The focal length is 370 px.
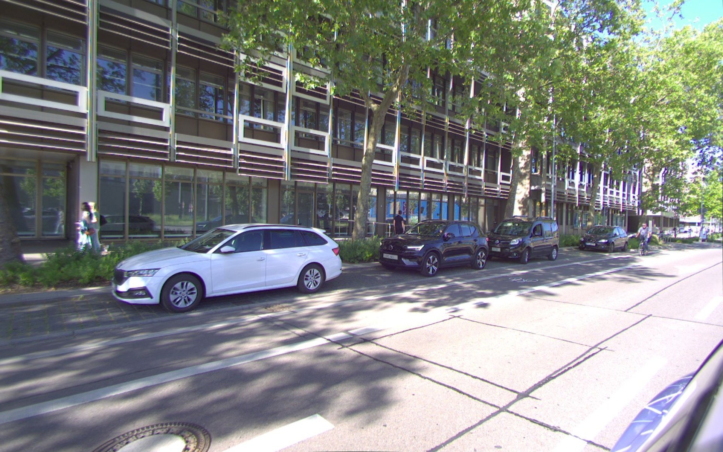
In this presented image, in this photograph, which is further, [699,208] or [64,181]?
[699,208]

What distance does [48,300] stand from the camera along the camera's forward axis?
266 inches

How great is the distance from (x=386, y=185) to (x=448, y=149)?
25.1ft

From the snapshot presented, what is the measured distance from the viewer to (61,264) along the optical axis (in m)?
8.17

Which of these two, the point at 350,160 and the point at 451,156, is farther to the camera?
the point at 451,156

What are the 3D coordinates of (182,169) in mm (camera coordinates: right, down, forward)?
(-7537, -2170, 16137)

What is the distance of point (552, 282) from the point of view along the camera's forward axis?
989 cm

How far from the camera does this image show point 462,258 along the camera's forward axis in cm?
1179

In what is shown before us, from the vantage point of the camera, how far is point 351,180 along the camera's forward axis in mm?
21356

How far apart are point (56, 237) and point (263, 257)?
1294cm

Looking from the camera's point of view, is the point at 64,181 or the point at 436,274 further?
the point at 64,181

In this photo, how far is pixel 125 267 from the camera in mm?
6361

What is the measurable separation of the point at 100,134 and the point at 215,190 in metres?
11.6

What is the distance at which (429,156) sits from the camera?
28179 millimetres

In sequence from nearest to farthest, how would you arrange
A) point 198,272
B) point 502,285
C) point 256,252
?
point 198,272
point 256,252
point 502,285

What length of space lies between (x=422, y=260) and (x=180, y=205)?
18.0 m

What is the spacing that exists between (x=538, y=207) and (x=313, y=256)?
2917 centimetres

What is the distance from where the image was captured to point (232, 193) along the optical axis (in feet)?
82.5

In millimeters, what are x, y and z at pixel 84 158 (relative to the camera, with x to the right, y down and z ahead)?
(-9639, -2163, 13244)

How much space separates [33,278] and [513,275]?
38.9 ft

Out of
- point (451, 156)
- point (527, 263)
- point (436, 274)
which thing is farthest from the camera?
point (451, 156)

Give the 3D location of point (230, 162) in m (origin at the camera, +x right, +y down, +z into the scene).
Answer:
(-5.54, -2.50, 16.40)

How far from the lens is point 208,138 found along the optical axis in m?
15.0
